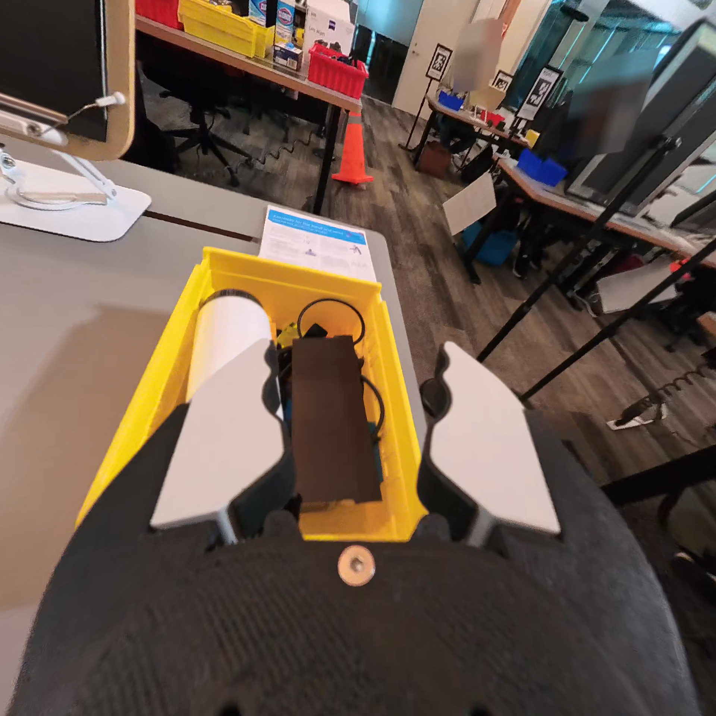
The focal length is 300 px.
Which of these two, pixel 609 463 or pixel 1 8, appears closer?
pixel 1 8

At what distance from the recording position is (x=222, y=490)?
2.59 inches

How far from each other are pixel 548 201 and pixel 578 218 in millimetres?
375

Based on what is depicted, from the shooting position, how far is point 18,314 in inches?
12.87

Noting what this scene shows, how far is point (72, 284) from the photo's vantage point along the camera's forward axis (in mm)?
371

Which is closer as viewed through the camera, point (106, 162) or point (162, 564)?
point (162, 564)

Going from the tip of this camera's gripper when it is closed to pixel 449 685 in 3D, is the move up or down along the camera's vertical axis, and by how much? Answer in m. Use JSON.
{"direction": "down", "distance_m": 0.050}

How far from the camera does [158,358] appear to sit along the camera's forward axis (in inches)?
9.13

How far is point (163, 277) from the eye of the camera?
1.391ft

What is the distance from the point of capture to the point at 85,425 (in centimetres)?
27.8

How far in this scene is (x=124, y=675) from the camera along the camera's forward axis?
3.9 cm

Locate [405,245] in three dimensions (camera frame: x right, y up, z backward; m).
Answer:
(0.371, 0.880, -2.359)

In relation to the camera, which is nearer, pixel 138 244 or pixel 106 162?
pixel 138 244

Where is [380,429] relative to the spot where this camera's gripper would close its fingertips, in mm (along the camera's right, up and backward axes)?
(24, -80, -160)

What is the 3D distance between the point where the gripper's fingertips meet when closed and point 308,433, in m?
0.16

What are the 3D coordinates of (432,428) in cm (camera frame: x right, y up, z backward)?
(2.1, -1.9, -8.3)

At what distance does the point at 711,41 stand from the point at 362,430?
0.97 metres

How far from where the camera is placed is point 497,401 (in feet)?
0.30

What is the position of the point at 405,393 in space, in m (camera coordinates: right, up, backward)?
(0.044, -0.033, -0.283)

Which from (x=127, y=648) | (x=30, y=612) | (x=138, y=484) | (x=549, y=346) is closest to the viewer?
(x=127, y=648)

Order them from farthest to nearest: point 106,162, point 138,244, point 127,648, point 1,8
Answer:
point 106,162, point 138,244, point 1,8, point 127,648

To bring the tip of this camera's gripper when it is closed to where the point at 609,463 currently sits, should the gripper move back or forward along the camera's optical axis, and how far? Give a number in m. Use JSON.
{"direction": "forward", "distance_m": 1.348}

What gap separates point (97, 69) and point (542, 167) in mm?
2339

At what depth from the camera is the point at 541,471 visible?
0.236ft

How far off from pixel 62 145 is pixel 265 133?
11.139ft

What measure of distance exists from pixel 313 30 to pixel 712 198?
1.90 meters

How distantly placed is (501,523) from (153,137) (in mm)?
2461
